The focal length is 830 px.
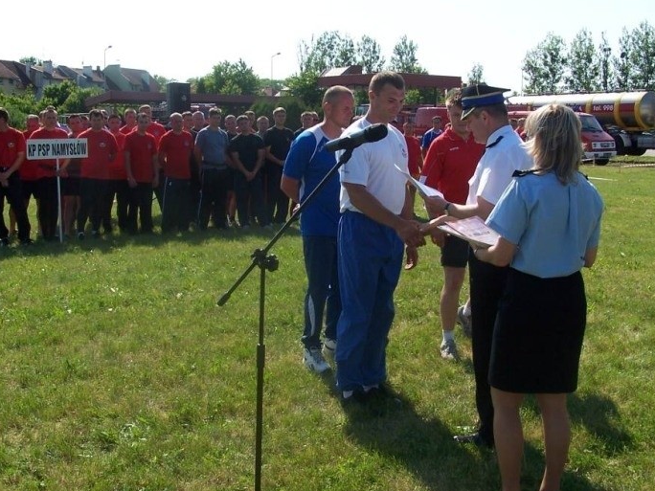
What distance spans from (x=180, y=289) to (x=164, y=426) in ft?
13.0

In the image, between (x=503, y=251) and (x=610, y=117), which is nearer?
(x=503, y=251)

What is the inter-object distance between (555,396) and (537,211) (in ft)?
2.90

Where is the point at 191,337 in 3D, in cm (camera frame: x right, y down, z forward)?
(-115, 78, 709)

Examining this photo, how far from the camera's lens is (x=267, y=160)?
561 inches

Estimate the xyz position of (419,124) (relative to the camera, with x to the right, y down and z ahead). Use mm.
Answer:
(3796, -4956, 33887)

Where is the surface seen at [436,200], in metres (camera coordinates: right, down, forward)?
(0.58, -0.24, 4.44)

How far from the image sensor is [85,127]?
15176 millimetres

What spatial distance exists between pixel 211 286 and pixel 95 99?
50.7 metres

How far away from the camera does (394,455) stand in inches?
185

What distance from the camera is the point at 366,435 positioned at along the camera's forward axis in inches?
196

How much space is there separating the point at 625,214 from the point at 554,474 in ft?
39.2

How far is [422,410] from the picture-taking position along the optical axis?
5.39 metres

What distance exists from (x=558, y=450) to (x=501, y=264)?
3.02 ft

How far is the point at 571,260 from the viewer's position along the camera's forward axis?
144 inches

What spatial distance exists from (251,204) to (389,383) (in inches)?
344

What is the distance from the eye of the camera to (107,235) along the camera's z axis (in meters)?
13.1

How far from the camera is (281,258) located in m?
10.6

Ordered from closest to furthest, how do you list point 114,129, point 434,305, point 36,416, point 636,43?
point 36,416 → point 434,305 → point 114,129 → point 636,43

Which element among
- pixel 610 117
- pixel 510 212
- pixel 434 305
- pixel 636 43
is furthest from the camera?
pixel 636 43

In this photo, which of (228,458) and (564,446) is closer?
(564,446)

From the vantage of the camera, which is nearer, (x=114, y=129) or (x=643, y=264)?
(x=643, y=264)

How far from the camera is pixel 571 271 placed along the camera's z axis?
145 inches
